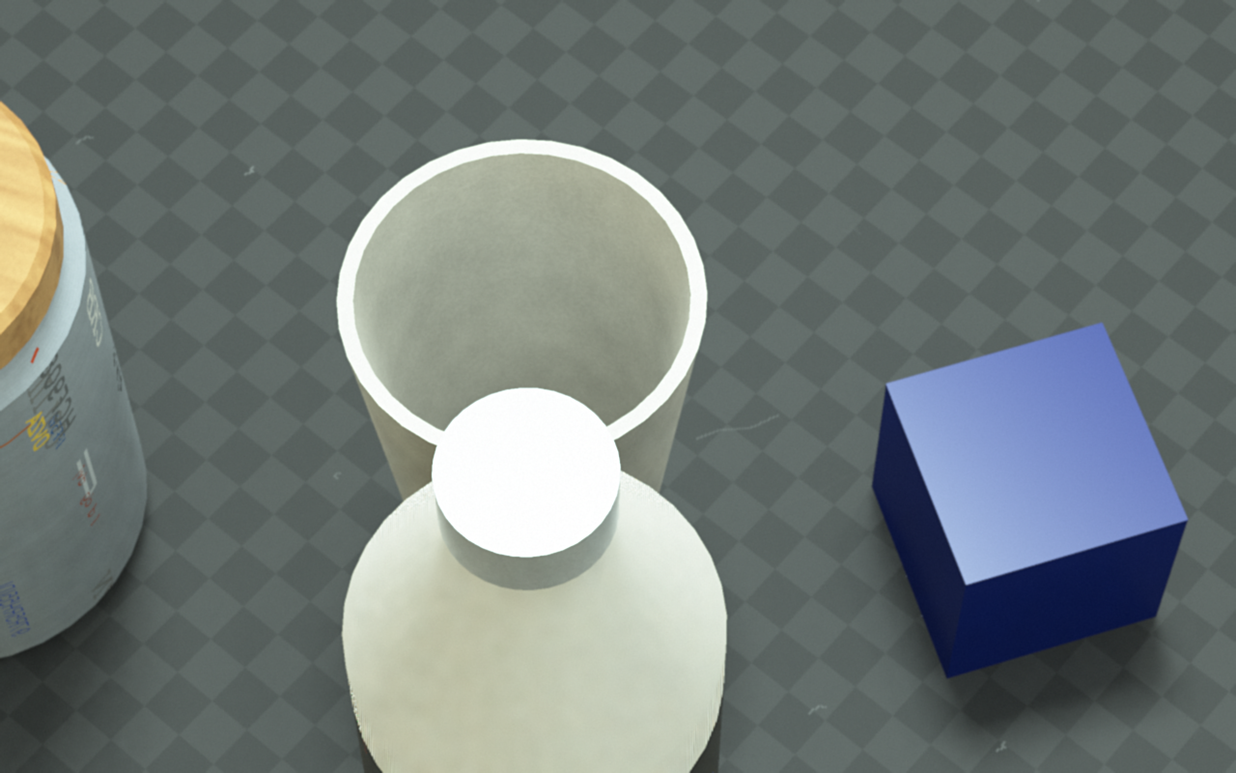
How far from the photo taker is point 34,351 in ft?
2.209

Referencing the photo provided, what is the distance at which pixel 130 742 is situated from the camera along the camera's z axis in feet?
2.467

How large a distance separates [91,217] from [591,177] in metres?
0.160

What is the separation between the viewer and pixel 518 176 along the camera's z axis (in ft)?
2.323

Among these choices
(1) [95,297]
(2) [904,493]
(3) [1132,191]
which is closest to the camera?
(1) [95,297]

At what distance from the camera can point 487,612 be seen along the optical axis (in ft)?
1.890

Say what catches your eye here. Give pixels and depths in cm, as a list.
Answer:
- cube (1025, 500): 72.4 cm
- bottle (535, 610): 57.4 cm

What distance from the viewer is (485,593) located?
0.574 metres

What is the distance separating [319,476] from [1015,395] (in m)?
0.158

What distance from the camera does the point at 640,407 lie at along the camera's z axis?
26.57 inches

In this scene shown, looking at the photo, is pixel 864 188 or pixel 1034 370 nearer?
pixel 1034 370

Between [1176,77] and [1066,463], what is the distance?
0.142 metres

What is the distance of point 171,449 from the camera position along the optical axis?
0.785 m

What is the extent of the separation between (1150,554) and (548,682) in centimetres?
19.4

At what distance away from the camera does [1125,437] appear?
2.399 ft

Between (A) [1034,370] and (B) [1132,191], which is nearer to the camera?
(A) [1034,370]

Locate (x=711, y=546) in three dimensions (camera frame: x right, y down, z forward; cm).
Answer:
(2.1, 3.5, 77.4)

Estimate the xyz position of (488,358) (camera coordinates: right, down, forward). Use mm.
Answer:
(-28, -6, 759)
